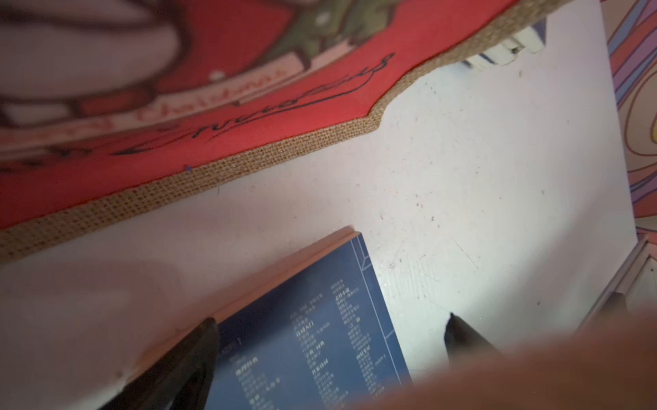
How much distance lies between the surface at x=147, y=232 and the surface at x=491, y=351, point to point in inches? ~5.7 in
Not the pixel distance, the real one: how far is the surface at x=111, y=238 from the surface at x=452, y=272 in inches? ~9.2 in
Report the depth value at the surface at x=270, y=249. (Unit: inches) ~5.3 in
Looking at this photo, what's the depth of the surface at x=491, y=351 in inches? ~2.9 in
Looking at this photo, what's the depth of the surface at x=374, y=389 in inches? ~6.2 in
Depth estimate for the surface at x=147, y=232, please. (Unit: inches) ~4.3 in
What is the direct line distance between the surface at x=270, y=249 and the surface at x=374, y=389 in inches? ~4.6 in
